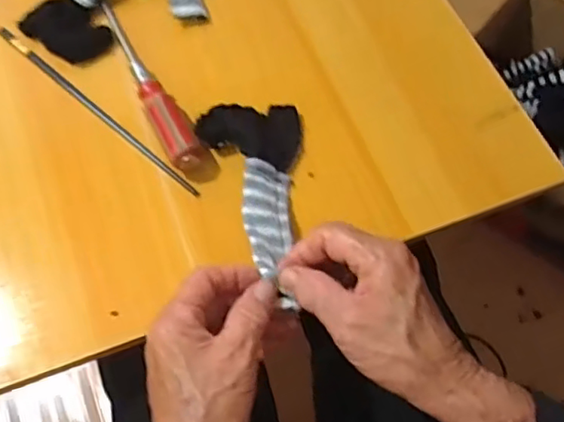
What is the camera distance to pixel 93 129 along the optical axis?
18.37 inches

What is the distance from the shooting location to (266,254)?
383 millimetres

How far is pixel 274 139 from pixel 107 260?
0.510 ft

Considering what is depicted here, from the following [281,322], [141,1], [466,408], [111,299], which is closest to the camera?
[466,408]

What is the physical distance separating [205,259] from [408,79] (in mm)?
232

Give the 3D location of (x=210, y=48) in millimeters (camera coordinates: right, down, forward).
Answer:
(-62, -142, 508)

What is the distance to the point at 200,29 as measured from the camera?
51.2 cm

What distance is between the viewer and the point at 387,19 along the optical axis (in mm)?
516

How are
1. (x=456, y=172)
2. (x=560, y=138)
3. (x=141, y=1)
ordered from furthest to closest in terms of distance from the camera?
(x=560, y=138), (x=141, y=1), (x=456, y=172)

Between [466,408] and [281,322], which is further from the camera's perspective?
[281,322]

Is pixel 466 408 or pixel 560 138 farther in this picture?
pixel 560 138

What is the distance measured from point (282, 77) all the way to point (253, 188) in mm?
121

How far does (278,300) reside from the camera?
0.364 meters

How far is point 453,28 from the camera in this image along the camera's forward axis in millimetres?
514

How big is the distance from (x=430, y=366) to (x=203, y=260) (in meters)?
0.186

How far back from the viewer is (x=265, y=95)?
1.613 ft

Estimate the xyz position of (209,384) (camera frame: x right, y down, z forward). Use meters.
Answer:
(-0.038, 0.091, 0.304)

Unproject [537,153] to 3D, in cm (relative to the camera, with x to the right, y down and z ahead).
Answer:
(20.2, -4.6, 45.9)

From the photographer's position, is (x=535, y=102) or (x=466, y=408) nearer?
(x=466, y=408)

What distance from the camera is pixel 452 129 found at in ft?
1.553

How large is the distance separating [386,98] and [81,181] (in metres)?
0.256

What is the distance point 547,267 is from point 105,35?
0.756 meters

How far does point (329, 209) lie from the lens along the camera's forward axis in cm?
43.8
